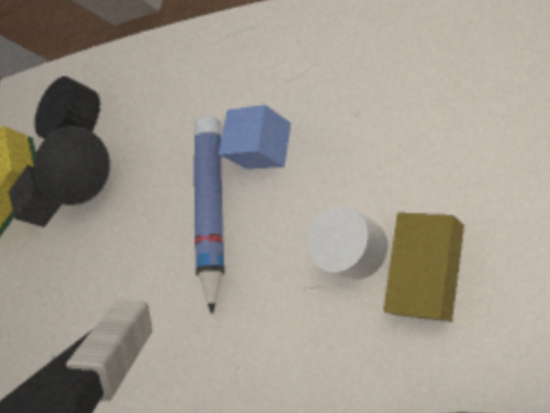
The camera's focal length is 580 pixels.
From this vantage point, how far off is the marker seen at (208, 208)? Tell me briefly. Looks like 33.3 cm.
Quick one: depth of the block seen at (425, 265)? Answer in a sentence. The block seen at (425, 265) sits about 24.6 cm away.
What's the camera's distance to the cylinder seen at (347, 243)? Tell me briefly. About 26.6 cm from the camera.
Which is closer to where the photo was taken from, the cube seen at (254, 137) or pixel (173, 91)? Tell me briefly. The cube seen at (254, 137), it seems.
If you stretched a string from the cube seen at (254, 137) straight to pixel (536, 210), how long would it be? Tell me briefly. Around 15.1 cm, point to point.
